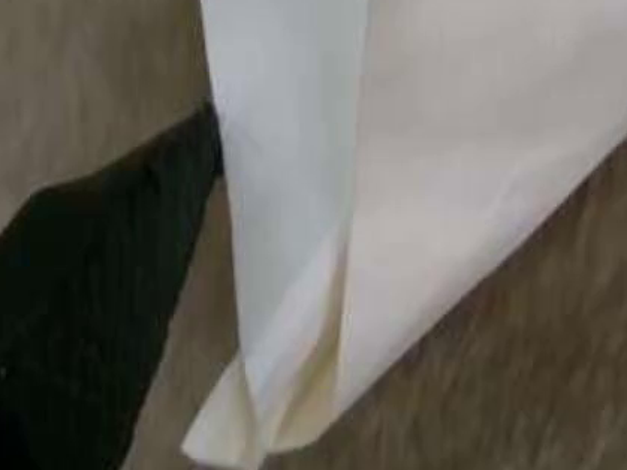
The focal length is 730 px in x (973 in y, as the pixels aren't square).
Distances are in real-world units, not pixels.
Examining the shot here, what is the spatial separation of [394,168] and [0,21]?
3.80 inches

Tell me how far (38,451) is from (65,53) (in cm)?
10.2

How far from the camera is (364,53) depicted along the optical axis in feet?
0.45

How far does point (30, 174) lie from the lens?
0.544ft

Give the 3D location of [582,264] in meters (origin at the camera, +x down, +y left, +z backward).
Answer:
(0.005, -0.055, -0.143)

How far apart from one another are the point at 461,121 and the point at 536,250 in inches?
1.10

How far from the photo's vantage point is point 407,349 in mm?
138

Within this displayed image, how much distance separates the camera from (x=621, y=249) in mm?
142

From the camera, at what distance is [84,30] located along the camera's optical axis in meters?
0.17

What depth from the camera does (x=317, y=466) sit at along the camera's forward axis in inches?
5.70

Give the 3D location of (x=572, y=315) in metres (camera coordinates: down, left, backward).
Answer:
(0.012, -0.052, -0.142)

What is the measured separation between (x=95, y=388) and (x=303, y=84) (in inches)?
2.43

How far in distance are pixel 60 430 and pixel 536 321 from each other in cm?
9.0

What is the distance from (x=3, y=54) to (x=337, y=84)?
80mm

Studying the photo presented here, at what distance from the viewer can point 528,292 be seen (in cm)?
14.4

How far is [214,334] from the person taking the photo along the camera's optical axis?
153 mm

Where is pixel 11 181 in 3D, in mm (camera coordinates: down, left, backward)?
(-9, 61, -166)

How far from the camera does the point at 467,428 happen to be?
0.463 ft
